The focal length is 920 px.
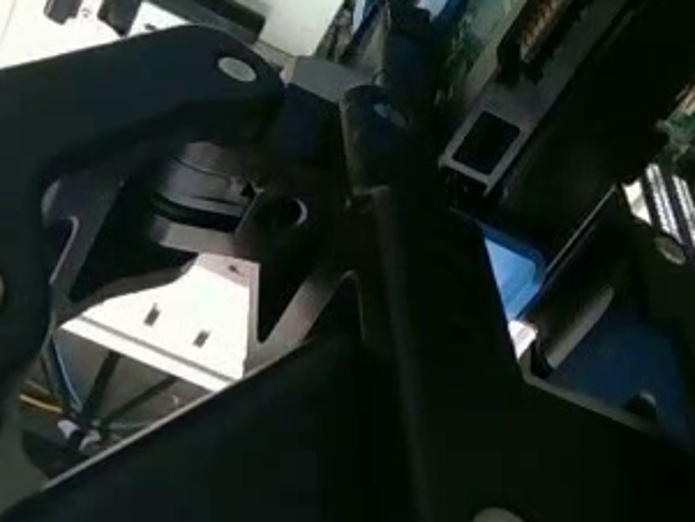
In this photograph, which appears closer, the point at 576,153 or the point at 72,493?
the point at 72,493

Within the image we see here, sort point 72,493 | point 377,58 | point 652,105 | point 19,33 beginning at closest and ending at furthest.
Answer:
point 72,493 → point 652,105 → point 377,58 → point 19,33

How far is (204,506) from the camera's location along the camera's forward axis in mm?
68

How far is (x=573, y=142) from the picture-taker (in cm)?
11.8

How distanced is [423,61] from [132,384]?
5.366ft

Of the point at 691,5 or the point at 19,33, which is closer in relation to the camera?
the point at 691,5

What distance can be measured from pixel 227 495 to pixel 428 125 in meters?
0.067

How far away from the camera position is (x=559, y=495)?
2.87 inches

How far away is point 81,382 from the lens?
173.6 cm

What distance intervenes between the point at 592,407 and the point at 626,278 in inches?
1.13

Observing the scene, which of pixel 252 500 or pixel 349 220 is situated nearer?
pixel 252 500

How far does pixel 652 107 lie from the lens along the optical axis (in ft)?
0.372

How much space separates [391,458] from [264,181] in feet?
0.155

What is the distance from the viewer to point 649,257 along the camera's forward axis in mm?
117

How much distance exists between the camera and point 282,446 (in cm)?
7.5

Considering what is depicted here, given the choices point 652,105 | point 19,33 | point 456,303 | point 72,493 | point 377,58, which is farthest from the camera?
point 19,33

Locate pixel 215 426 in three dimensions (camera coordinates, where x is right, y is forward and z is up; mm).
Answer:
(-10, 74, -13)

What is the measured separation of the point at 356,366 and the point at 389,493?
0.051ft

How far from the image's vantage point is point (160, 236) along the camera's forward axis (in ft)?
0.359

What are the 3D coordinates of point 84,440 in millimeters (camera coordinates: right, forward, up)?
(-421, 1558, -283)

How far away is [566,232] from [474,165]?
0.056 feet

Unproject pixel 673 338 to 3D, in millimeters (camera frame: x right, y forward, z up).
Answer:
(36, 101, -9)

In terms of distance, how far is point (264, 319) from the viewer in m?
0.110
